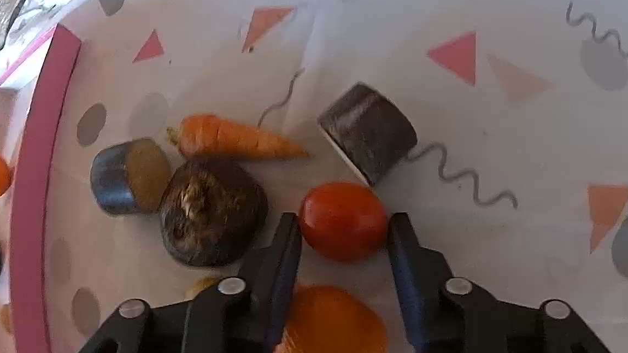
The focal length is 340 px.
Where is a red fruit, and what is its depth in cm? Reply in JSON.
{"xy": [343, 221], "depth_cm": 10.8}
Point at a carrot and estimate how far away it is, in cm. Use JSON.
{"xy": [200, 134], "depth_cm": 13.3}
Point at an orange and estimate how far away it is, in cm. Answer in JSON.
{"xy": [334, 342], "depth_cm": 8.4}
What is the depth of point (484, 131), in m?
0.130
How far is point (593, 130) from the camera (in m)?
0.118
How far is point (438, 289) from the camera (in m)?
0.076
